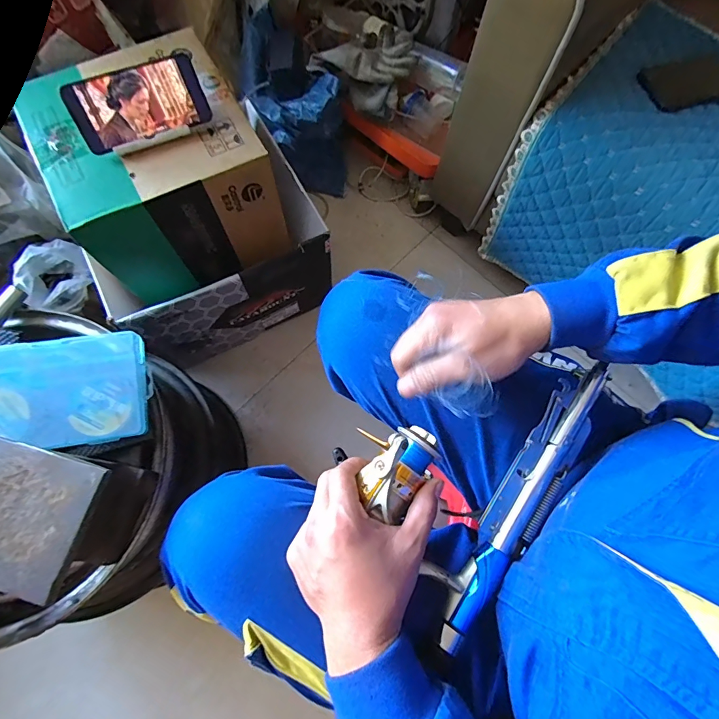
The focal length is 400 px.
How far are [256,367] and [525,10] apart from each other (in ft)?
2.381

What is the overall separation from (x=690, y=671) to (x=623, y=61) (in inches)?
31.80

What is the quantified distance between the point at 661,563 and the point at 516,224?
0.679 meters

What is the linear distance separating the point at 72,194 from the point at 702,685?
2.236 ft

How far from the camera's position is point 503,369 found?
30.4 cm

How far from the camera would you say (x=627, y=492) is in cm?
26.9

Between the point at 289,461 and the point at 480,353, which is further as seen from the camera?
the point at 289,461

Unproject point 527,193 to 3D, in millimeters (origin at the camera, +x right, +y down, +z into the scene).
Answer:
(284, -282, 682)

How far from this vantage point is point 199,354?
80.4 centimetres

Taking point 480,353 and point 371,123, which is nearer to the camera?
point 480,353

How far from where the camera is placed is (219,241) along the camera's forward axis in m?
0.633

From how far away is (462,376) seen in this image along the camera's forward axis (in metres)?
0.306

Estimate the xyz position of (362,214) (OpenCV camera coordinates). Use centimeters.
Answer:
(0.7, -36.1, 99.8)

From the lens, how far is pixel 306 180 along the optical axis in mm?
967

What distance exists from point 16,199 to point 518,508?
898mm

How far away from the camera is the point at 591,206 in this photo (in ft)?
2.050

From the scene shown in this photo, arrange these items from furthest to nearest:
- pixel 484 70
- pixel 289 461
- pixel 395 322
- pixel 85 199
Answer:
pixel 289 461
pixel 484 70
pixel 85 199
pixel 395 322

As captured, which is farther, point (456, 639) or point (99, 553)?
point (99, 553)

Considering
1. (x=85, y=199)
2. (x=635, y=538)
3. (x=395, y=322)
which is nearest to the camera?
(x=635, y=538)

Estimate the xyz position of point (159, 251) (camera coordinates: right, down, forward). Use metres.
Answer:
(-0.294, -0.158, 0.594)

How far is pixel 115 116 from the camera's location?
49.5 centimetres

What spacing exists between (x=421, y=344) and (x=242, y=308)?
1.708 ft

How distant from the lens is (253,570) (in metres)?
0.314
